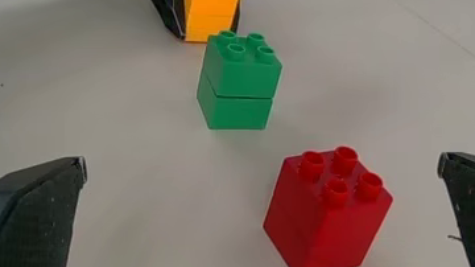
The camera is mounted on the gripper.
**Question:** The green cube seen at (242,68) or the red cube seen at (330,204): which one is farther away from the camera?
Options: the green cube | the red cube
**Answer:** the green cube

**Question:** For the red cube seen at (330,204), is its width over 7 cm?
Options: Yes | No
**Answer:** No

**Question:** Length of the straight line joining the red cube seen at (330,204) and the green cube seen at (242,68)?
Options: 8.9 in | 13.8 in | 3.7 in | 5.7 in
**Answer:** 3.7 in

